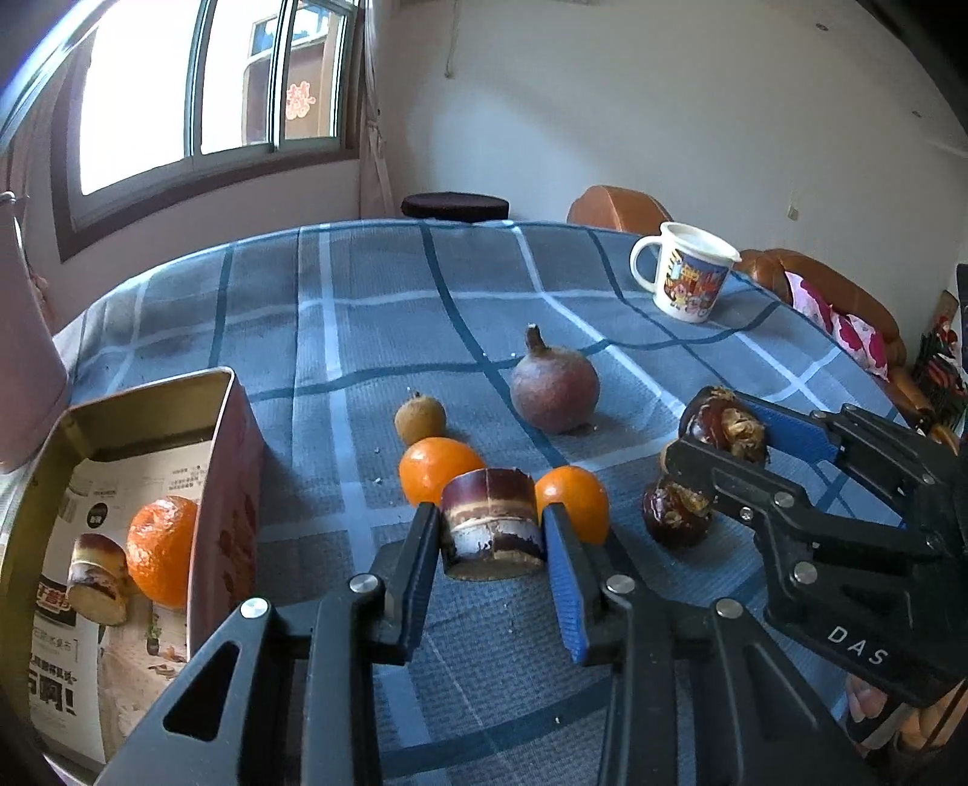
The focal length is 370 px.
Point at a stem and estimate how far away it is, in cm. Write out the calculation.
Position in the image: (555, 387)
Endpoints: (517, 364), (594, 414)
Span in pixels = √((594 - 517)² + (414 - 364)²) = 92 px
Actual span ≈ 5.0 cm
Depth = focal length × actual span / span in pixels = 370 × 5.0 / 92 = 20.1 cm
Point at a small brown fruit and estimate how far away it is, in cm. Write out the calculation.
Position in the image: (421, 418)
Endpoints: (394, 423), (444, 409)
Span in pixels = √((444 - 394)² + (423 - 409)²) = 52 px
Actual span ≈ 2.6 cm
Depth = focal length × actual span / span in pixels = 370 × 2.6 / 52 = 18.5 cm
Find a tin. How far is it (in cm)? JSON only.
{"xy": [227, 484], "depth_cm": 11.9}
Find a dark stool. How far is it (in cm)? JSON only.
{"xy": [455, 206], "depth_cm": 175.1}
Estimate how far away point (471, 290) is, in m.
0.33
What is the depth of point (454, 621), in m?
0.12
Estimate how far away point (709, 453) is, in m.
0.11
